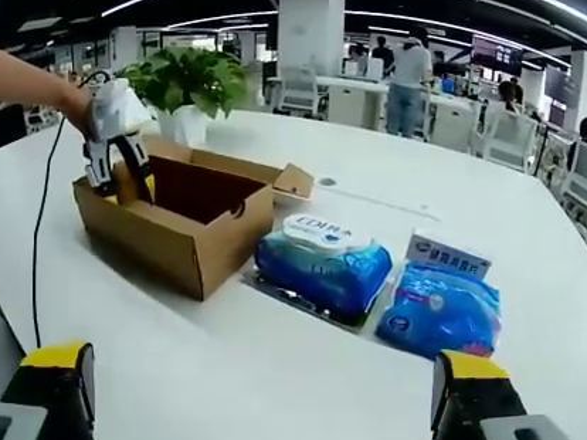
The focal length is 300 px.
If the camera pans steadily, which direction, left or right, keeps the box at pixel [424, 250] in view the longest?
1) left
2) right
-> 2)
Starting from the centre of the picture, which direction leads toward the box at pixel [424, 250], left or right?
1) left
2) right
-> 2)
